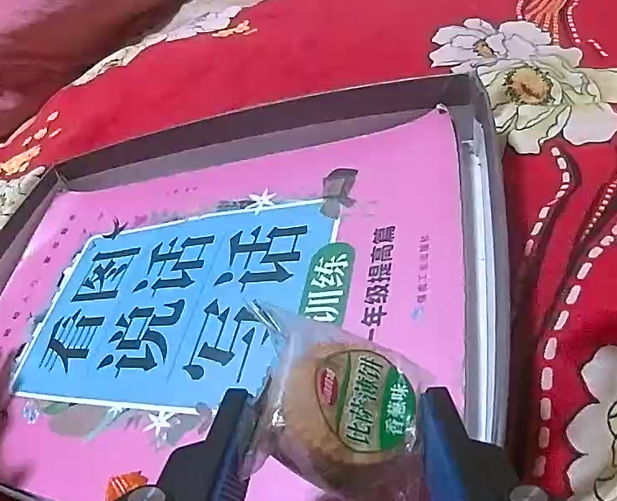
- Compared to the pink book at column 213, row 223, how much farther from the lens is the spot at pixel column 460, row 62 (mm)? Roughly is fine.
- ~55 mm
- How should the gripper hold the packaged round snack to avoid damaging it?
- Gently, without crushing it
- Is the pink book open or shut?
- The pink book is shut, with its front cover facing up.
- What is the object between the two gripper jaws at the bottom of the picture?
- It is a round, tan biscuit in a clear plastic wrapper.
- So how far is the spot at pixel column 13, row 324 from the pink book at column 213, row 223 (mm)? Roughly is fine.
- ~143 mm
